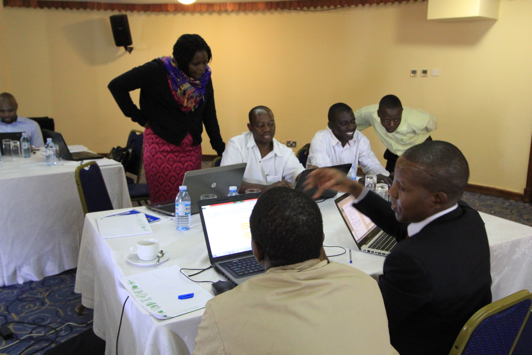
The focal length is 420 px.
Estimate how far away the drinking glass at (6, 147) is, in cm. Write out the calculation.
Edge pixels: (6, 138), (6, 155)
Real size across the line of sight ≈ 16.2 cm
Size in the image = 155 − 138 = 17 px
Depth = focal length × real size / size in the image = 420 × 16.2 / 17 = 400.2 cm
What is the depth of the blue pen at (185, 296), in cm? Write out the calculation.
Edge pixels: (177, 297), (194, 295)
Real size across the line of sight ≈ 5.8 cm
Size in the image = √((194 − 177)² + (297 − 295)²) = 17 px
Depth = focal length × real size / size in the image = 420 × 5.8 / 17 = 143.3 cm
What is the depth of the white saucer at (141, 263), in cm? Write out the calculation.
Edge pixels: (126, 258), (168, 258)
Real size across the line of sight ≈ 17.6 cm
Size in the image = 168 − 126 = 42 px
Depth = focal length × real size / size in the image = 420 × 17.6 / 42 = 176.0 cm
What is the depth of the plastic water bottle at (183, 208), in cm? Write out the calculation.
Edge pixels: (182, 185), (182, 230)
Real size across the line of sight ≈ 23.5 cm
Size in the image = 230 − 185 = 45 px
Depth = focal length × real size / size in the image = 420 × 23.5 / 45 = 219.3 cm
